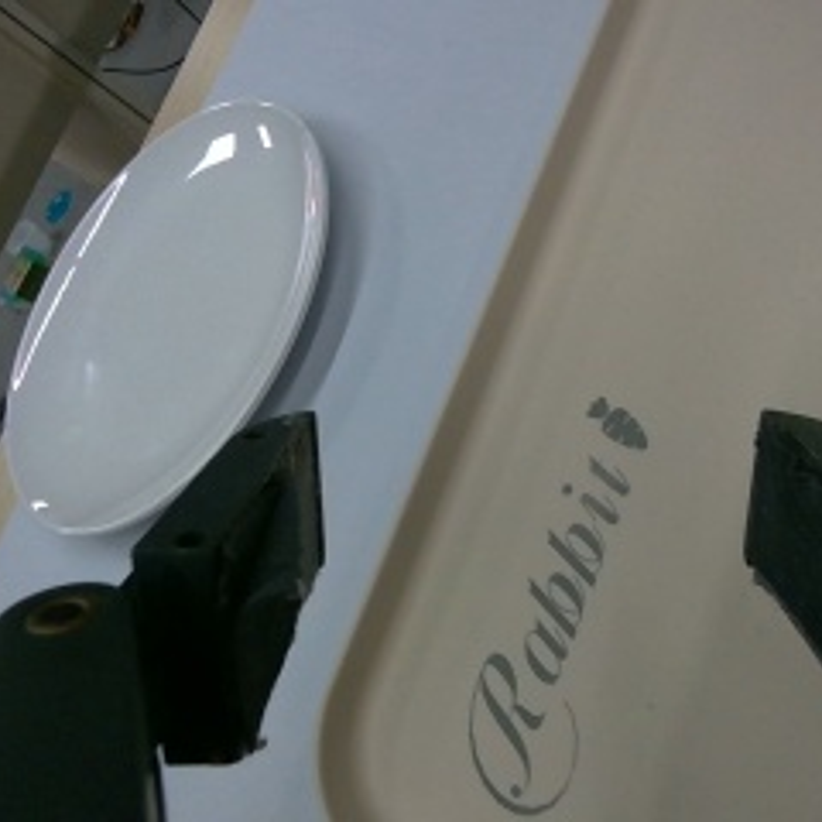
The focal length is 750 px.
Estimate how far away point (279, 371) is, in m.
0.27
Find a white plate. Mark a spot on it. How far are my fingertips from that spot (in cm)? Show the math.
Where the fingertips would meet: at (543, 460), depth ≈ 11.4 cm
White plate: at (176, 309), depth ≈ 33.3 cm
Ahead = object depth - fingertip depth = 33.3 - 11.4 = 21.9 cm
Right of the fingertips ≈ -14.6 cm
Down from the fingertips ≈ -5.3 cm
Total distance = sqrt(ahead^2 + right^2 + down^2) = sqrt(21.9^2 + (-14.6)^2 + (-5.3)^2) = 26.8 cm
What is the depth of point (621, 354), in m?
0.20
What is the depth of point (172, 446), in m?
0.30
